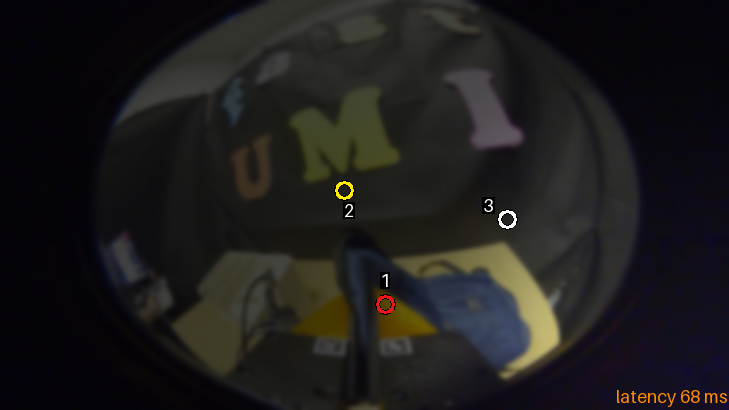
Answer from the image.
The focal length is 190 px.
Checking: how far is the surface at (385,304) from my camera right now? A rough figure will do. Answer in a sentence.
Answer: The camera is 4 inches from the surface at (385,304).
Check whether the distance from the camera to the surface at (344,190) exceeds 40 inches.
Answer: no
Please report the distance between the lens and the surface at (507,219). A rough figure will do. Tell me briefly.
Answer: Depth: 19 inches.
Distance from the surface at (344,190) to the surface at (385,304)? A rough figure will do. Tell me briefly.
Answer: Roughly 21 inches in a straight line.
